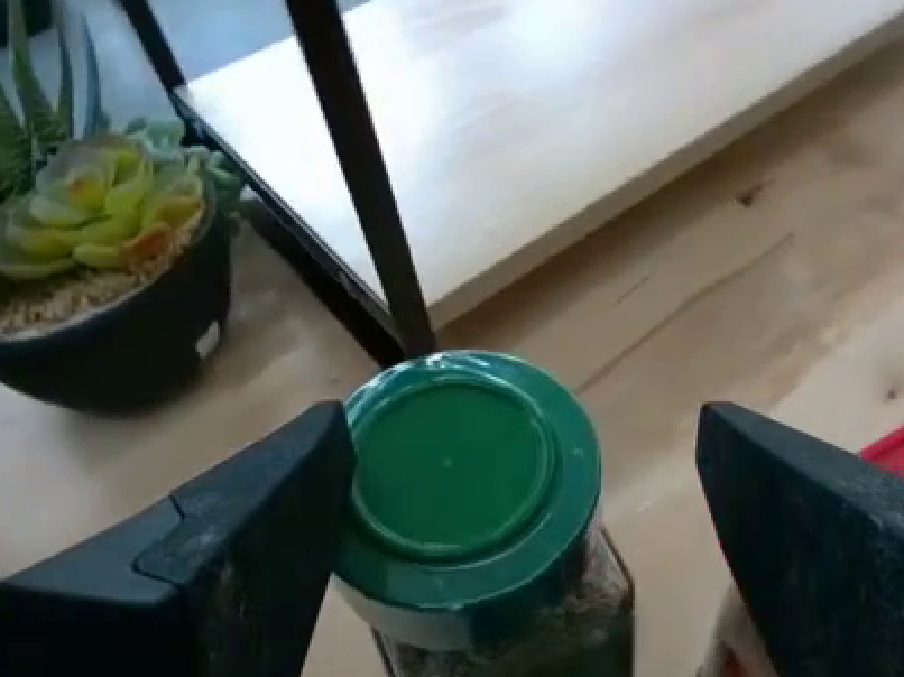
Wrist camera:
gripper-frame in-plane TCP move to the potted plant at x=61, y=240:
12cm to the left, then 0cm up.
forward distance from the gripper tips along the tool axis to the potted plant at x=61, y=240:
11cm.
